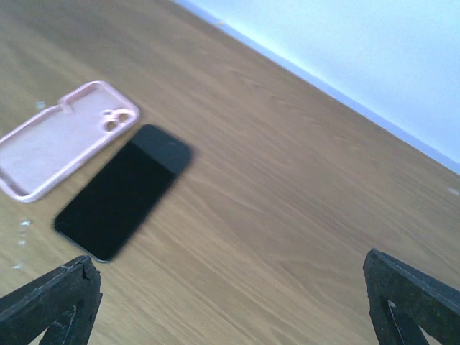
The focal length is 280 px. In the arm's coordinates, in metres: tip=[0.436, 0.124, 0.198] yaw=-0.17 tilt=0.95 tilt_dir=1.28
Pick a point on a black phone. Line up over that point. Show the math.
Black phone: pixel (104, 215)
Going straight down, the gripper lands at: (202, 302)
Offset right in the image ≈ -0.098 m
Offset up in the image ≈ 0.076 m
Image right, in the arm's axes = (cos(yaw), sin(yaw)) = (cos(-0.17), sin(-0.17)) = (0.986, -0.169)
Image up, in the arm's axes = (-sin(yaw), cos(yaw)) = (0.169, 0.986)
Move = offset right × image right + offset up × image up = -0.098 × (0.986, -0.169) + 0.076 × (0.169, 0.986) = (-0.084, 0.091) m
New position = tip + move = (0.436, 0.124) + (-0.084, 0.091) = (0.352, 0.215) m
Length of the move = √((-0.084)² + 0.091²) = 0.124 m
Already lined up (within 0.02 m)? 0.124 ≥ 0.02, so no
